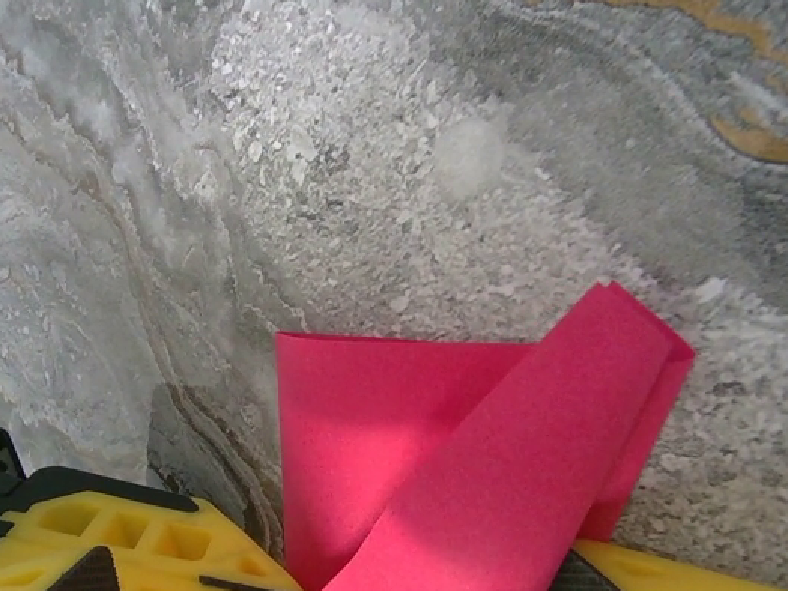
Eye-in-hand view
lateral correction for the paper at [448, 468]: right
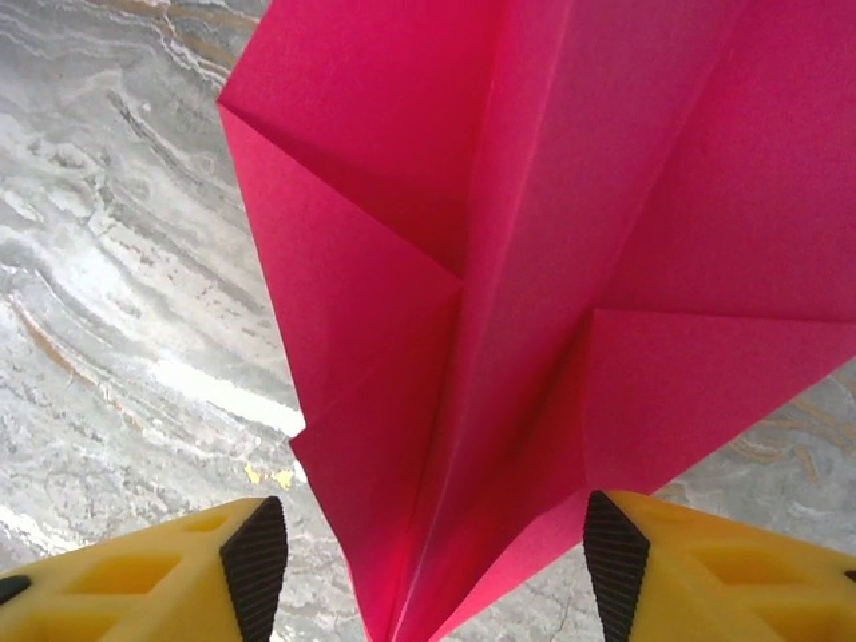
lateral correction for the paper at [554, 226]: right
